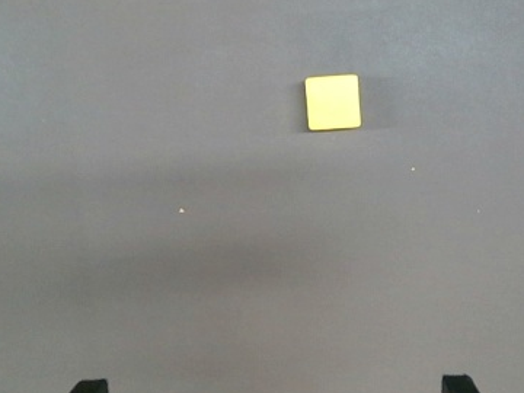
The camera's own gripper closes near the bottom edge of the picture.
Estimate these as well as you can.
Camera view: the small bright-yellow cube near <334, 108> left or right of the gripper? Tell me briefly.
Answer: Right, that's it.
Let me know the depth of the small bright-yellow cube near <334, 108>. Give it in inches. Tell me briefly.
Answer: Roughly 21.0 inches from the viewpoint.
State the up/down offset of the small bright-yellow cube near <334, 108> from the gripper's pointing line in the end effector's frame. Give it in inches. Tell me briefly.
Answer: The small bright-yellow cube near <334, 108> is 3.4 inches up.
